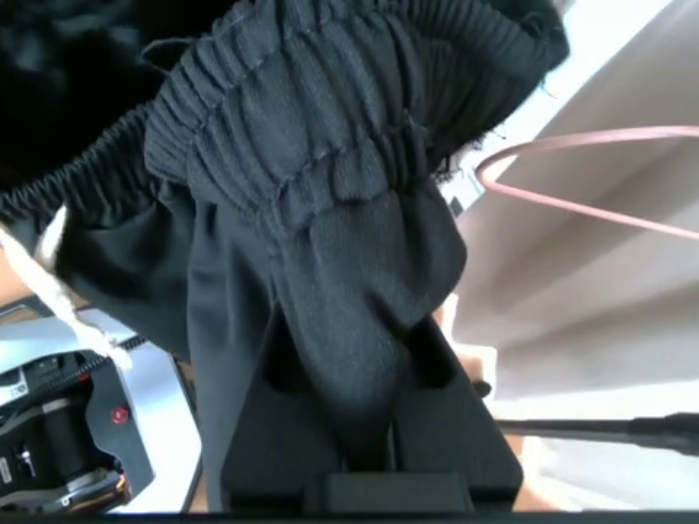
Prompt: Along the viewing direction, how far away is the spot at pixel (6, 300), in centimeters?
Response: 108.1 cm

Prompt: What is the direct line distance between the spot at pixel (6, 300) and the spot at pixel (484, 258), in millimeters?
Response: 1152 mm

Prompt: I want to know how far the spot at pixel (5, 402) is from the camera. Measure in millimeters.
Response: 822 mm

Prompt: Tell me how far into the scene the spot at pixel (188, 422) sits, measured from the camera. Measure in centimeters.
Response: 87.1 cm

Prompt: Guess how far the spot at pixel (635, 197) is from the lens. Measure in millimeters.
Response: 634 mm

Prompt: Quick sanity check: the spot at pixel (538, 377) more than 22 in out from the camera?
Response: yes

